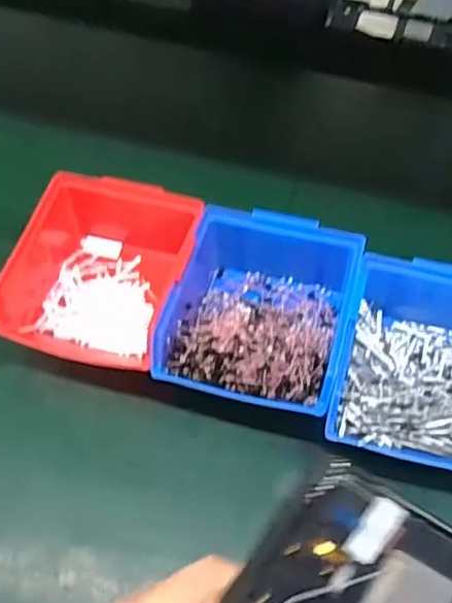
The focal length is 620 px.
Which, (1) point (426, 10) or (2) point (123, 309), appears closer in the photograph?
(2) point (123, 309)

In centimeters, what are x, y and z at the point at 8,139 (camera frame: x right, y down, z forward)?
(-21.0, -15.3, 62.8)

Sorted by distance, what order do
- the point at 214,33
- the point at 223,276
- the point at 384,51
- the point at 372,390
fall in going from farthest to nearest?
1. the point at 214,33
2. the point at 384,51
3. the point at 223,276
4. the point at 372,390

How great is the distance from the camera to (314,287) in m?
0.49

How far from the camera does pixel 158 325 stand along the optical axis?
0.41 m

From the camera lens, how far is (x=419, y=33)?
2.347ft

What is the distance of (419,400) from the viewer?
1.341ft

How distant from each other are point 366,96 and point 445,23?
11.1 cm

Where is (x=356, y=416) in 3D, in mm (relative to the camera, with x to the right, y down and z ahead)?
(88, 78, 405)

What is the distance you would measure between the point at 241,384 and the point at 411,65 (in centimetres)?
48.7

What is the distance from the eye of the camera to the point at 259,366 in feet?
1.37

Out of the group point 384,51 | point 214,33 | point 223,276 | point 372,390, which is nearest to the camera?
point 372,390

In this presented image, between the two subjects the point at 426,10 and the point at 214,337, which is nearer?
the point at 214,337

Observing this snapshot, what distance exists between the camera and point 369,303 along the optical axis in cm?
46.9

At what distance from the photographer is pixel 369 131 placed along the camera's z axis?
2.547 feet

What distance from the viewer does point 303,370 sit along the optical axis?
1.396 feet

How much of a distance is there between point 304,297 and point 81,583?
263 mm

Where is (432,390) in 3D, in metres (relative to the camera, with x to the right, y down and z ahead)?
(0.141, 0.061, 0.411)

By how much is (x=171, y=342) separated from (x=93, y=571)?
157 millimetres

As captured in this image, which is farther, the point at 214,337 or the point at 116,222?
the point at 116,222

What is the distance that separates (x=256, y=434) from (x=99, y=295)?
0.17 meters

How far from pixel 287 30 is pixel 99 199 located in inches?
15.18

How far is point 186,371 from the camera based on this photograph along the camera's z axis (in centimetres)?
41.6
